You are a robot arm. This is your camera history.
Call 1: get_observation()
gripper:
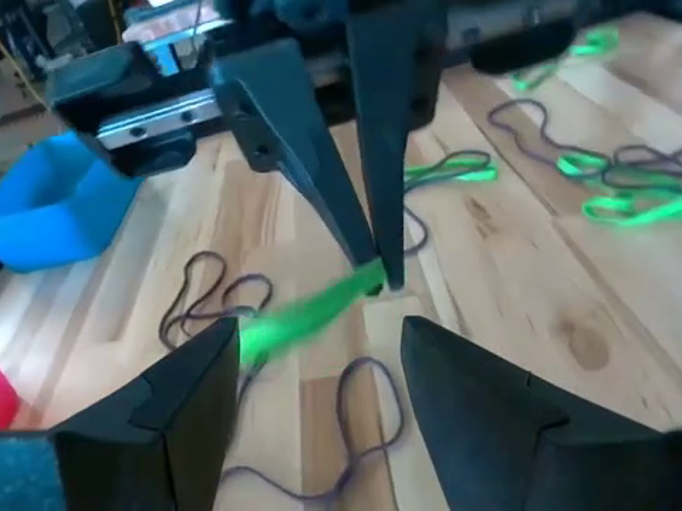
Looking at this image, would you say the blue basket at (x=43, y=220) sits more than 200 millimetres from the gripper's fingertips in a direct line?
Yes.

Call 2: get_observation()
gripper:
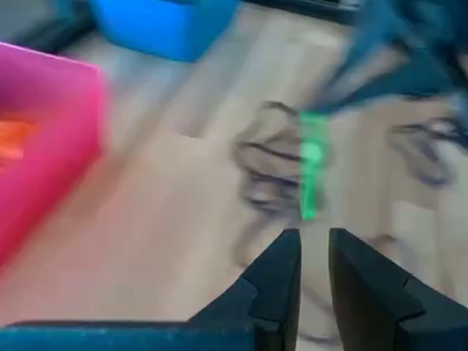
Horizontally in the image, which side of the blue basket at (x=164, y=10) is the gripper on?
right

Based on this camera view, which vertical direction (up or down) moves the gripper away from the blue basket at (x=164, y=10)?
down

